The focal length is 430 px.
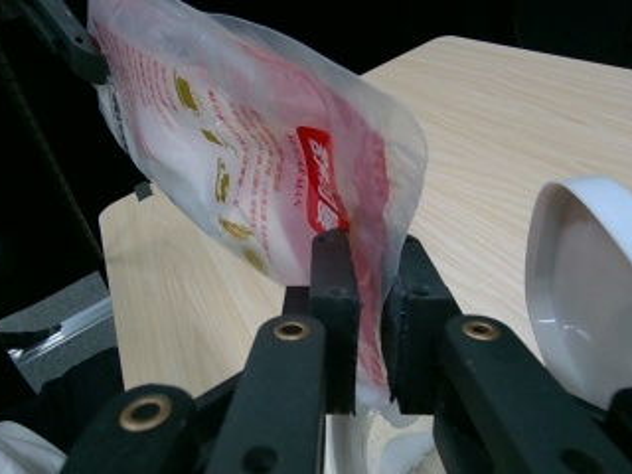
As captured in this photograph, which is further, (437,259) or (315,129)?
(437,259)

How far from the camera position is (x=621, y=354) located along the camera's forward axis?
0.397ft

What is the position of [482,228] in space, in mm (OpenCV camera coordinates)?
(139, -7, 354)

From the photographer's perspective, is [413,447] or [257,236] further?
[413,447]

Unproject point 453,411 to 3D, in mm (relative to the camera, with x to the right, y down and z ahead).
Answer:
(24, 30, 74)

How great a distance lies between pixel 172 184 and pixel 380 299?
12.9 cm

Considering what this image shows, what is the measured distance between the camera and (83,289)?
146.5cm

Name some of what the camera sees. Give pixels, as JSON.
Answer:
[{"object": "film", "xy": [253, 149]}]

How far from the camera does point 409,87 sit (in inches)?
22.86

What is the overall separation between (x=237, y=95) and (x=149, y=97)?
0.185ft

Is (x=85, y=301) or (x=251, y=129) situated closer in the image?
(x=251, y=129)

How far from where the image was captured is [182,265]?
438 mm

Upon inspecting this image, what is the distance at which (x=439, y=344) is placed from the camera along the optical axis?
0.07 meters

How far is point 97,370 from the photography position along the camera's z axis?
0.47 m

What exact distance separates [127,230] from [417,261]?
0.50 m

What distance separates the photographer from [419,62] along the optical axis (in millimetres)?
631

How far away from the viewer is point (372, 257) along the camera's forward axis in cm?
9.4

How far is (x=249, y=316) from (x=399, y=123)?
0.30 metres
